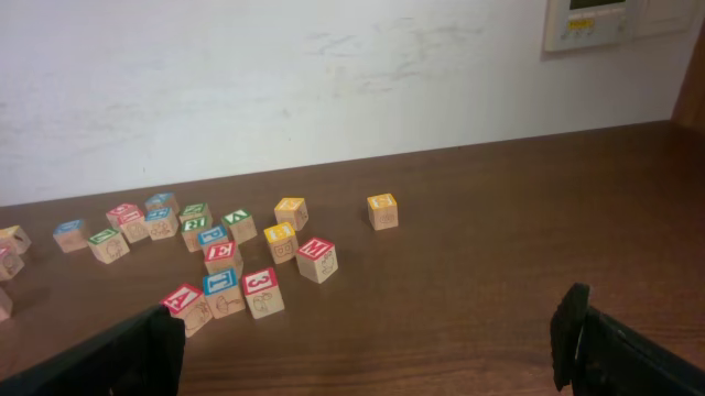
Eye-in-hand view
The range offset of the surface at [321, 65] beyond the surface at [334, 216] is 76 mm.
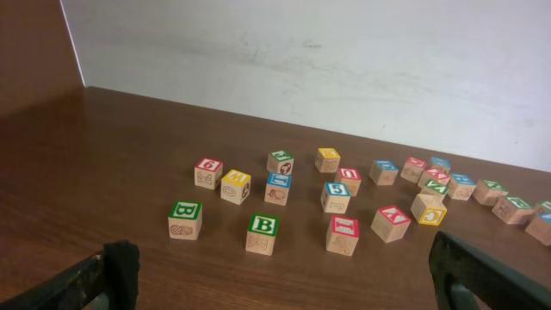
The range offset of the surface at [83, 77] beyond the surface at [109, 178] is 282 mm.
